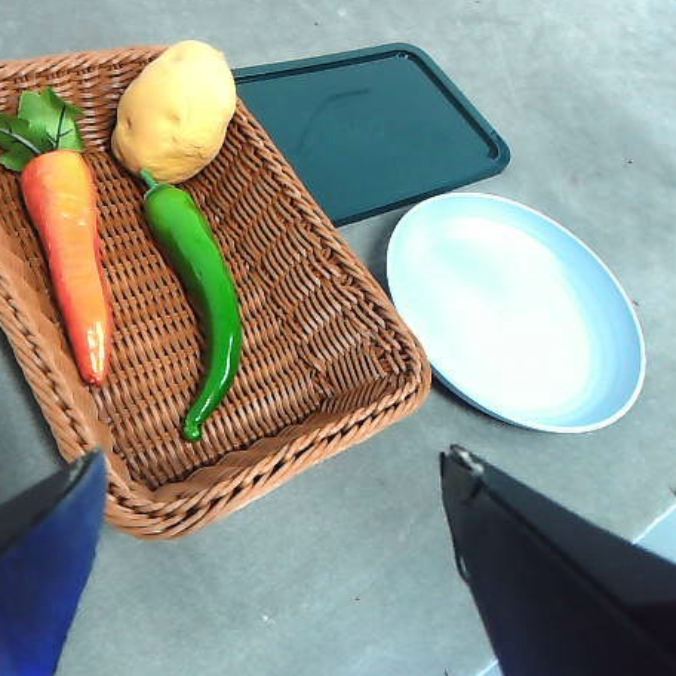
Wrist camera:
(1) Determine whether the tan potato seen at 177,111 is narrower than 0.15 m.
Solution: yep
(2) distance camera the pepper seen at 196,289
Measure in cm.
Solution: 38.8
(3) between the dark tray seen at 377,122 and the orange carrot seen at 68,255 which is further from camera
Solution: dark tray
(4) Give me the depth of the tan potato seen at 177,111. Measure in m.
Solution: 0.399
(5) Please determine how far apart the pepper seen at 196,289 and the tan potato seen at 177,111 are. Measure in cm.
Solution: 10.7
